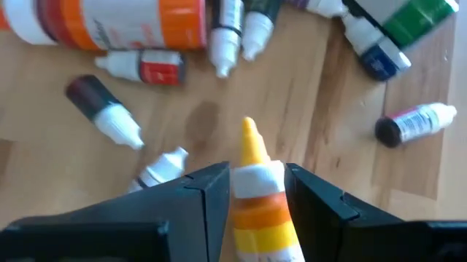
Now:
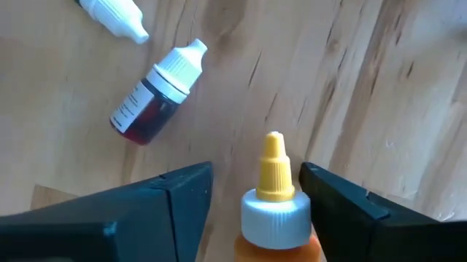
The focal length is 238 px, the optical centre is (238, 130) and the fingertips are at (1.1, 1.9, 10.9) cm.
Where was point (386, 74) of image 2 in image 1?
[321, 167]
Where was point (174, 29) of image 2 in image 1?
[162, 137]
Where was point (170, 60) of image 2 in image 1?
[159, 163]
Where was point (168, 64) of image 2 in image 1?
[157, 167]
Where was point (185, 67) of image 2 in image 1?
[170, 167]
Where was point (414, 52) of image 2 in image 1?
[339, 150]
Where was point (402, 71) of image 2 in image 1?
[332, 164]
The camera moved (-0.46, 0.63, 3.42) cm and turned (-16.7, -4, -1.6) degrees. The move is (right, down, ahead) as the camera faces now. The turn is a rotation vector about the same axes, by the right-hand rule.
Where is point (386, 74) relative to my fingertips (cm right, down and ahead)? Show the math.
Match in image 1: (321, 167)
Lens distortion: small
Without the rotation = (321, 167) rotated by (16.7, 4, 1.6) degrees = (340, 100)
Parallax in x = 340 - 386 = -46 px
Pixels from centre = 340 - 238 = 102 px
Depth = (focal length · move right - pixels from centre · move ahead) / parallax = (238 · (-0.46) - 102 · 3.42) / (-46) = (-109.48 - 348.84) / (-46) = -458.32 / (-46) = 10.0 cm
Right of the camera = (x - centre x) · depth / focal length = (386 - 238) · 10.0 / 238 = 6.2 cm
Down from the camera = (y - centre y) · depth / focal length = (74 - 130) · 10.0 / 238 = -2.4 cm
Offset = (right, down, depth) - fingertips = (6.2, -2.4, 10.0) - (1.1, 1.9, 10.9) = (5.1, -4.3, -0.9) cm
Between the fingers? no
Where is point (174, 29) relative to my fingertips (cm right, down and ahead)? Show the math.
Match in image 1: (162, 137)
Lens distortion: small
Without the rotation = (162, 137) rotated by (16.7, 4, 1.6) degrees = (178, 65)
Parallax in y = 65 - 29 = 36 px
Pixels from centre = 65 - 130 = -65 px
Depth = (focal length · move down - pixels from centre · move ahead) / parallax = (238 · 0.63 - (-65) · 3.42) / 36 = (149.94 - (-222.3)) / 36 = 372.24 / 36 = 10.3 cm
Right of the camera = (x - centre x) · depth / focal length = (174 - 238) · 10.3 / 238 = -2.8 cm
Down from the camera = (y - centre y) · depth / focal length = (29 - 130) · 10.3 / 238 = -4.4 cm
Offset = (right, down, depth) - fingertips = (-2.8, -4.4, 10.3) - (1.1, 1.9, 10.9) = (-3.9, -6.3, -0.6) cm
Between the fingers? no
